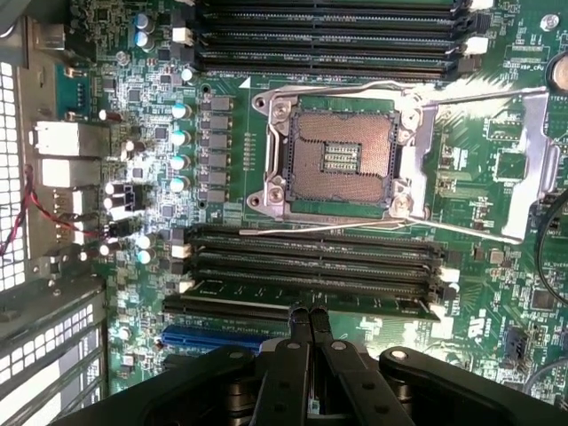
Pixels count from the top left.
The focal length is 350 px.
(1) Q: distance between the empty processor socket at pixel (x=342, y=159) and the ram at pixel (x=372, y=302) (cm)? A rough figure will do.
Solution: Somewhere around 8 centimetres.
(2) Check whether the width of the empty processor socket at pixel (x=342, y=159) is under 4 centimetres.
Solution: no
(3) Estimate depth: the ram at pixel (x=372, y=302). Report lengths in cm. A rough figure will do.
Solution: Depth: 19 centimetres.
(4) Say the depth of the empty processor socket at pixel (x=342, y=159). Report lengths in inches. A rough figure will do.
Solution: The camera is 8 inches from the empty processor socket at pixel (x=342, y=159).
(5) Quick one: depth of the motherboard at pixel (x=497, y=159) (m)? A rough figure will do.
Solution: Its depth is about 0.19 metres.
